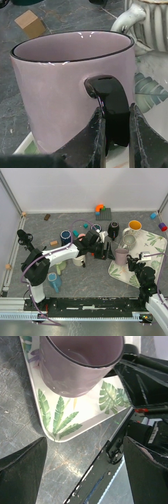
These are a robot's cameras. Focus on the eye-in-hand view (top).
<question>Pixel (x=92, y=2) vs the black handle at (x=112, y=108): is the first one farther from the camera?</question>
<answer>Yes</answer>
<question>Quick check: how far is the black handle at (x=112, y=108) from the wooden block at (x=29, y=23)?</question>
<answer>9.1 inches or so.</answer>
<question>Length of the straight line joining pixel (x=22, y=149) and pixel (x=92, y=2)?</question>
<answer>About 7.7 inches apart.</answer>
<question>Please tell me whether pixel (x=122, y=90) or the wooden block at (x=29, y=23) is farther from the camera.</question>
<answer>It would be the wooden block at (x=29, y=23).</answer>
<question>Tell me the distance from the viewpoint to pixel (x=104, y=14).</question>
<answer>12.8 inches, roughly.</answer>
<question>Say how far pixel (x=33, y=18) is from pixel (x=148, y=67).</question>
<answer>Close to 6.5 inches.</answer>
